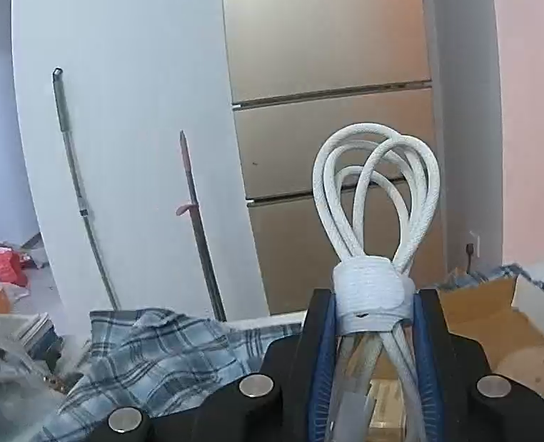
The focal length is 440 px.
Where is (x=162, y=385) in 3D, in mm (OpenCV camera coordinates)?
(-106, 149, 376)

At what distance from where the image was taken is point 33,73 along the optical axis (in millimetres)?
1485

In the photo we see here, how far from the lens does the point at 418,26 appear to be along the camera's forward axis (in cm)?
100.9

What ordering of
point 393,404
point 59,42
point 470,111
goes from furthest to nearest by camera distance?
point 59,42, point 470,111, point 393,404

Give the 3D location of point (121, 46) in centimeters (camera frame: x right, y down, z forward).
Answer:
(-58.9, -62.0, 147.4)

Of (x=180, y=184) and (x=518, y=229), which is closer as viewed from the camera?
(x=518, y=229)

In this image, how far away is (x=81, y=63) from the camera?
58.49 inches

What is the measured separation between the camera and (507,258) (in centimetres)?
130.0

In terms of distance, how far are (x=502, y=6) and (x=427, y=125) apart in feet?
1.522

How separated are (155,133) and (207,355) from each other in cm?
126.2

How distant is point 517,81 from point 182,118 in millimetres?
1154

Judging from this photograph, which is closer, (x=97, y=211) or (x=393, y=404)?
(x=393, y=404)

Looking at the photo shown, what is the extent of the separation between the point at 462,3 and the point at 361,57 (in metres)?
0.559

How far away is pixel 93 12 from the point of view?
1431 millimetres

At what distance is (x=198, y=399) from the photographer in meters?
0.366

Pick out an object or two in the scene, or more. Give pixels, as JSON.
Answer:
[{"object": "bundled white cable", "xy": [376, 250]}]

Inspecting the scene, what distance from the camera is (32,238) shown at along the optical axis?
333.8 centimetres

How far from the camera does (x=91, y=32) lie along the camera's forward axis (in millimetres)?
1452
